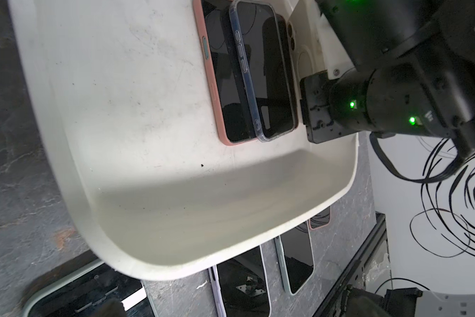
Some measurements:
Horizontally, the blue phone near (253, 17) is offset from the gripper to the right.
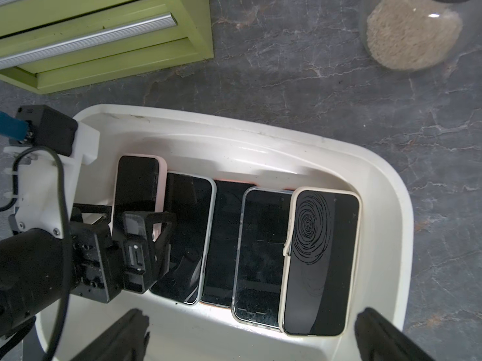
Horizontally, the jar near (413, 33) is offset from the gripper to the right.
